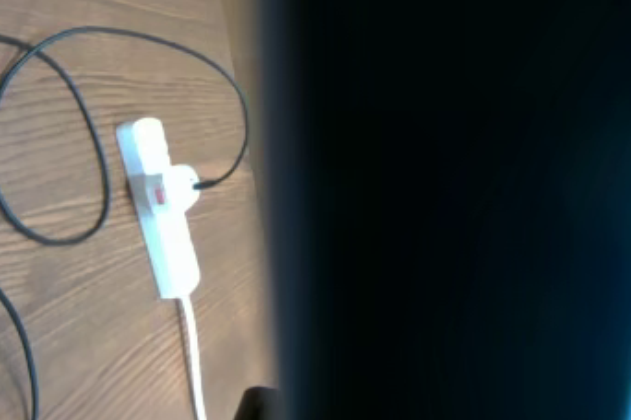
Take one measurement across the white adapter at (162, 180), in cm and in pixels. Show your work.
Physical size: about 20.5 cm
Edges: (145, 119), (193, 289)
Size in the image = sqrt((193 - 145)^2 + (289 - 119)^2) = 177 px
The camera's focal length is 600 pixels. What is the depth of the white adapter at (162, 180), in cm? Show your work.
Distance = focal length * physical size / size in the image = 600 * 20.5 / 177 = 69.5 cm
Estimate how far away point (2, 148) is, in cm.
48.7
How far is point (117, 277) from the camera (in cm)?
61.4
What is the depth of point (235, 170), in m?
0.928
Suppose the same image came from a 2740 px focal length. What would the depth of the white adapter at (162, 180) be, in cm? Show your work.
Distance = focal length * physical size / size in the image = 2740 * 20.5 / 177 = 317.3 cm
